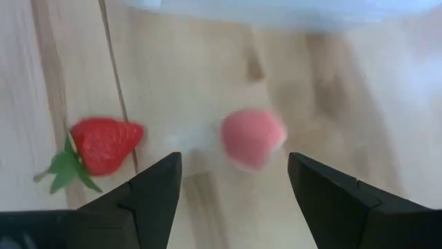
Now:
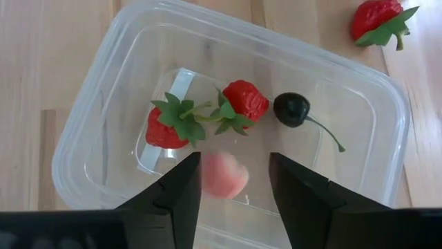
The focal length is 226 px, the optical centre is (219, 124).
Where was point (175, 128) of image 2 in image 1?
moved
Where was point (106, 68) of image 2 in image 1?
out of view
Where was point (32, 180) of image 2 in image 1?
[31, 44]
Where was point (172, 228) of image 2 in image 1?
on the gripper
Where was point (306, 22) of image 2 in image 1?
out of view
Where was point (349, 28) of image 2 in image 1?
out of view
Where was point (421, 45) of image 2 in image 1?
out of view
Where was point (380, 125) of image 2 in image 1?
out of view
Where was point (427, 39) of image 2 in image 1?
out of view
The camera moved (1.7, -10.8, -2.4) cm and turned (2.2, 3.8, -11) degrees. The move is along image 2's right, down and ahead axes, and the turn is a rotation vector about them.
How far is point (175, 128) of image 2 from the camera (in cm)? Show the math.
Match in image 1: it moved, so can't triangulate
Depth: about 13.6 cm
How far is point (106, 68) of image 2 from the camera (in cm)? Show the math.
Match in image 1: out of view, so can't triangulate
Depth: about 12.2 cm
